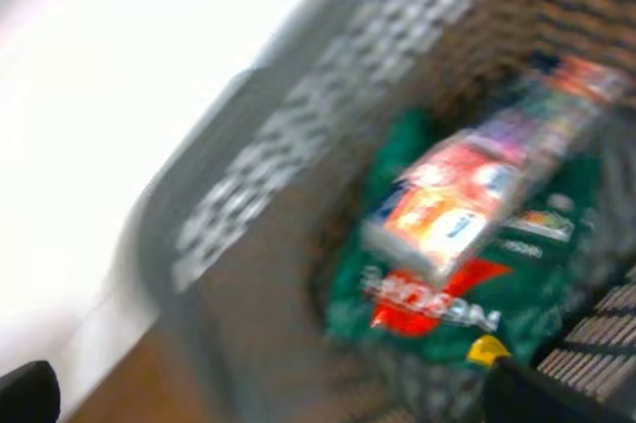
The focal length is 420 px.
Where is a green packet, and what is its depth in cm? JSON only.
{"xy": [500, 298], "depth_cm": 37.2}
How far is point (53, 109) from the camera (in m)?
0.354
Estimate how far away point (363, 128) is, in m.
0.401
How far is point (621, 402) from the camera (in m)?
0.177
